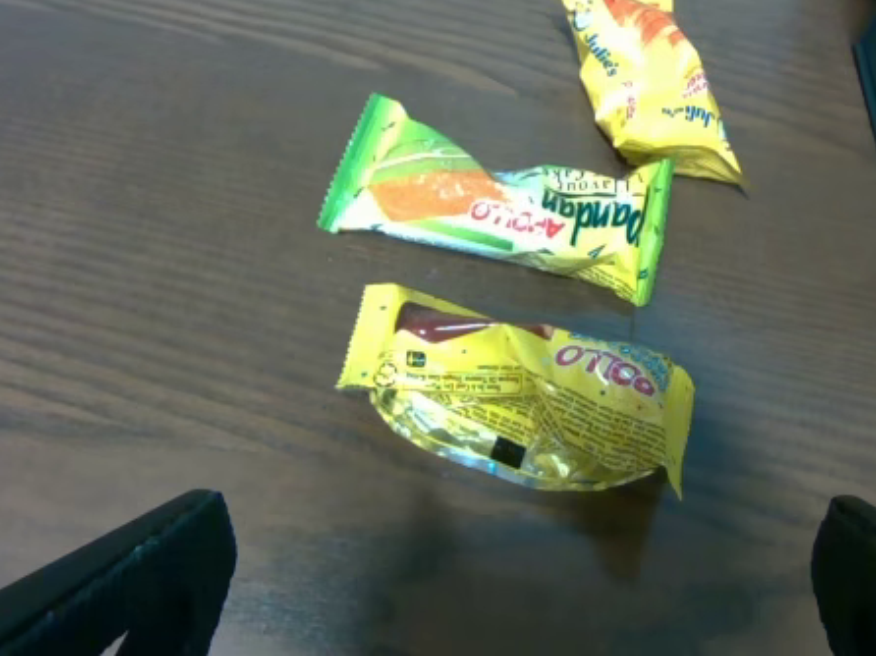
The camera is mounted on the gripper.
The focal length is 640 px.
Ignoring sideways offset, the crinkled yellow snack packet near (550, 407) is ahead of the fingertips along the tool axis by 8 cm.
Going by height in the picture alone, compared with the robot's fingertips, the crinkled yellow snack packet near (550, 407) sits higher.
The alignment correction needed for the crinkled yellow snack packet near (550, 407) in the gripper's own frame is 1 cm to the right and 4 cm down.
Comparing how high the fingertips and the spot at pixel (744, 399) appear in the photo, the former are lower.
